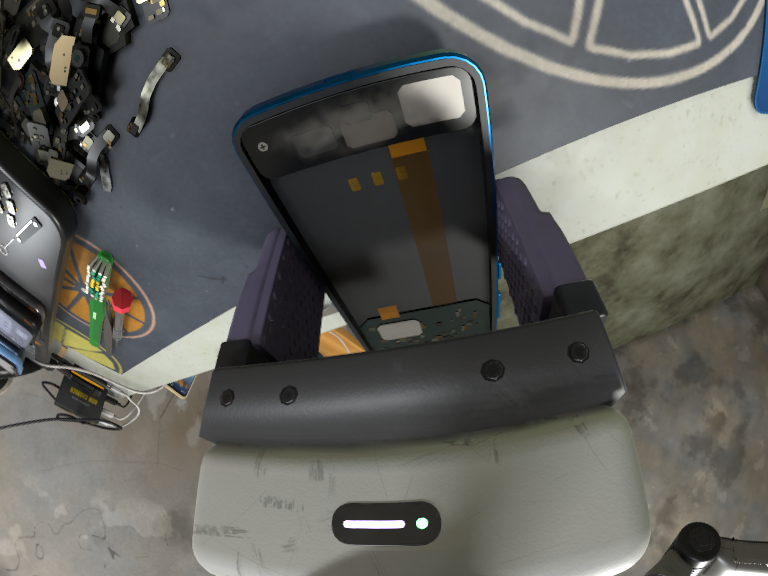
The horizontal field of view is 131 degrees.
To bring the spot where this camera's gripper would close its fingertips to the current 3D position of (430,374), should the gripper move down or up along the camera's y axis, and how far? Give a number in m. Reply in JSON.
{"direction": "down", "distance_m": 0.036}

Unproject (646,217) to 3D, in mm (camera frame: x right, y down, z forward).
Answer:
(1055, -283, 1039)

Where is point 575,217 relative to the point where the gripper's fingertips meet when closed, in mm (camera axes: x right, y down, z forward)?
(88, -15, 14)

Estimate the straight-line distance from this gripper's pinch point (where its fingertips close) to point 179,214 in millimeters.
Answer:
104

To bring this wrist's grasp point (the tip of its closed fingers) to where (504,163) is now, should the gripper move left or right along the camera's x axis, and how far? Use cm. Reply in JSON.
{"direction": "right", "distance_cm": 4.2}

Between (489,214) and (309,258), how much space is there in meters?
0.069

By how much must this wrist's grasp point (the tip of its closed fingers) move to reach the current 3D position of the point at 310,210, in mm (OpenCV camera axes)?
(-32, -8, -15)

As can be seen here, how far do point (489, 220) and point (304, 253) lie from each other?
0.070m

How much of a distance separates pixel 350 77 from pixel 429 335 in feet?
0.461

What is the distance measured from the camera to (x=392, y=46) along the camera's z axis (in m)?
0.087

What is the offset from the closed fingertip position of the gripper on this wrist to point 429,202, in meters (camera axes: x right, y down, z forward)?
(0.010, -0.010, -0.016)

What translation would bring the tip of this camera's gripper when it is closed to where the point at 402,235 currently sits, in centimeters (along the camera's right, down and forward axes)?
(0.1, 0.0, -0.3)

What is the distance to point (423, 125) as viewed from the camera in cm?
8.7

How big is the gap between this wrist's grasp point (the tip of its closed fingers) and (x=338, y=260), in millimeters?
27

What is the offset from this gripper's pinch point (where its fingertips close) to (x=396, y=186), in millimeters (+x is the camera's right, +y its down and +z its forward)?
(-2, -14, -21)

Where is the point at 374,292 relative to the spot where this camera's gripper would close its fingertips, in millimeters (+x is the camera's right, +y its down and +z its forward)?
(-10, 22, 24)

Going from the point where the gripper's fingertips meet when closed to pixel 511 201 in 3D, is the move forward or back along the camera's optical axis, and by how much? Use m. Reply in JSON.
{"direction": "back", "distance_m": 0.031}

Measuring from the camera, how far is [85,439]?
1.253ft

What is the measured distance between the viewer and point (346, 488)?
0.053 m

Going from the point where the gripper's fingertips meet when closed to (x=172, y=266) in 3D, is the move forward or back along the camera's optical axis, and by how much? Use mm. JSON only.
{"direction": "forward", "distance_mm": 32}
